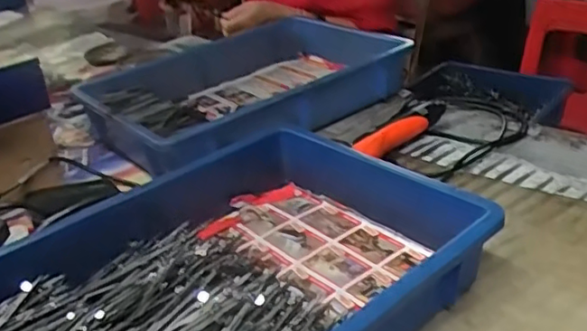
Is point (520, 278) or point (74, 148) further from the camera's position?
point (74, 148)

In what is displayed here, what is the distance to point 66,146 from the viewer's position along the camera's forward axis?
2.769ft

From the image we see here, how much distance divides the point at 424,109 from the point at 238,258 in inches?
15.45

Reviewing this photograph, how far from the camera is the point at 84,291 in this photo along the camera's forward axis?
20.07 inches

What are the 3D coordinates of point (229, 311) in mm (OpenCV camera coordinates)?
(-47, 108, 449)

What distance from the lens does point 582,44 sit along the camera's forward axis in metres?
2.110

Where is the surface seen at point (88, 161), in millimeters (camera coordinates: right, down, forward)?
(-277, -6, 823)

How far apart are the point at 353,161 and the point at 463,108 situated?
0.968 ft

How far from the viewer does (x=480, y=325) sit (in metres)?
0.500

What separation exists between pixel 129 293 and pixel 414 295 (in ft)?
0.738

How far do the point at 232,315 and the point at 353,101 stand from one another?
1.562 feet

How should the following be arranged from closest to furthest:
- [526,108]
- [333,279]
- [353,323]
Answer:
[353,323], [333,279], [526,108]

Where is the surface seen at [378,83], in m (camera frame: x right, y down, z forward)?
(0.123, -0.118, 0.873)

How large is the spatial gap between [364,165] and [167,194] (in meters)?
0.204

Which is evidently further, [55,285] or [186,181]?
[186,181]

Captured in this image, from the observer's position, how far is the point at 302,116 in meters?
0.795

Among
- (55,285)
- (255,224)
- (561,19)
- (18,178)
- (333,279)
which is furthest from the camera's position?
(561,19)

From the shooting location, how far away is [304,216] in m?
0.651

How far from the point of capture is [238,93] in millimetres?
963

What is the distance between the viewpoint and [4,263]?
516 millimetres

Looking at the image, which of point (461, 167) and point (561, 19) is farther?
point (561, 19)

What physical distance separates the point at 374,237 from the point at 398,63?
360 mm

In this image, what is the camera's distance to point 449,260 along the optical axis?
0.467 meters
